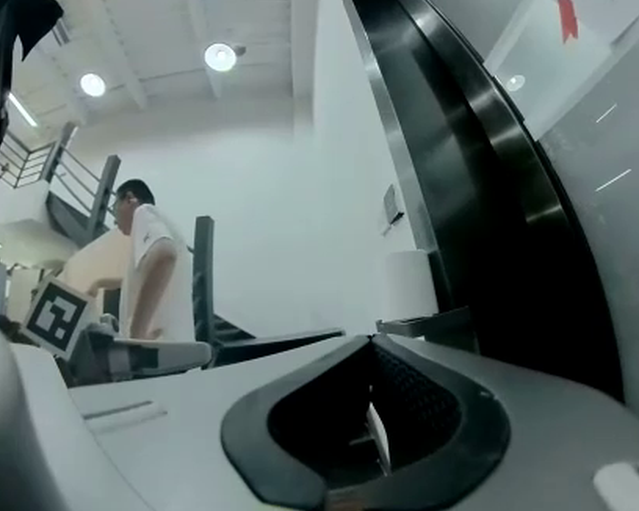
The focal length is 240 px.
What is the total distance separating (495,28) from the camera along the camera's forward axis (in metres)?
0.28

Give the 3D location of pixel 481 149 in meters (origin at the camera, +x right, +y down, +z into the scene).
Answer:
(0.337, -0.218, 0.388)

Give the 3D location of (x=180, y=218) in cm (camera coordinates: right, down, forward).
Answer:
(-237.8, -55.9, 387.0)

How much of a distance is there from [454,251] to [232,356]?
267.5cm

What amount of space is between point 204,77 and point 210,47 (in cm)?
143.8

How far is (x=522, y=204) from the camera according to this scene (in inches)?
13.46

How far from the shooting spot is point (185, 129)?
4.37 metres

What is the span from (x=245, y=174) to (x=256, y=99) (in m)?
2.01

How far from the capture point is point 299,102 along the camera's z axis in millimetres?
4416

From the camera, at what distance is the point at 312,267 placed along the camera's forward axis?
142.11 inches

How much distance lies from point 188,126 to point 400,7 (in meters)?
5.19

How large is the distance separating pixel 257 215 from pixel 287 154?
1.29 metres

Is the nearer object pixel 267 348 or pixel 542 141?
pixel 542 141

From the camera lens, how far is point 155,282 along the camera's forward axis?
0.66m

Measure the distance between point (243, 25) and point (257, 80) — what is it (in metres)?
1.27

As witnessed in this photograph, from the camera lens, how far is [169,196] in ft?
13.03

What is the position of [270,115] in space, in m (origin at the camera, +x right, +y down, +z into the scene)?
(-1.123, -2.838, 4.421)

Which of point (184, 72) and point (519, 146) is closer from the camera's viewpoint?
point (519, 146)

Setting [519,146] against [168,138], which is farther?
[168,138]

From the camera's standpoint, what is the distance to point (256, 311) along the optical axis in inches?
138.49

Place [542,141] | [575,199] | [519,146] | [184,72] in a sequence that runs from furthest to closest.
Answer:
[184,72], [519,146], [542,141], [575,199]

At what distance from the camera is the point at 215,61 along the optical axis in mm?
3236

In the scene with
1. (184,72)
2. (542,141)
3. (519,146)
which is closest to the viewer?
(542,141)
